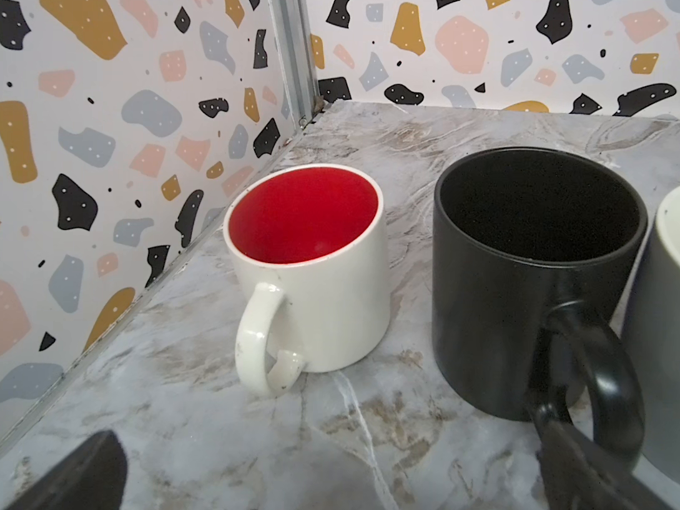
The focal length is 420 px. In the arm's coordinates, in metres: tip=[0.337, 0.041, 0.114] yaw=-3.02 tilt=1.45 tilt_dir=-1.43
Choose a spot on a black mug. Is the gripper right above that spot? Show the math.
Black mug: pixel (535, 269)
Spot straight below the gripper: below the picture
Gap right in the picture ≈ 0.069 m
Gap up in the picture ≈ 0.060 m
Picture right, in the arm's axes = (cos(yaw), sin(yaw)) = (cos(-3.02), sin(-3.02)) = (-0.993, -0.121)
Picture up, in the arm's axes = (-sin(yaw), cos(yaw)) = (0.121, -0.993)
Move = gap right × picture right + gap up × picture up = 0.069 × (-0.993, -0.121) + 0.060 × (0.121, -0.993) = (-0.061, -0.068) m
Target = tip + move = (0.337, 0.041) + (-0.061, -0.068) = (0.276, -0.027) m
Distance to move = √((-0.061)² + (-0.068)²) = 0.091 m
Lined up (within 0.02 m)? 0.091 ≥ 0.02, so no
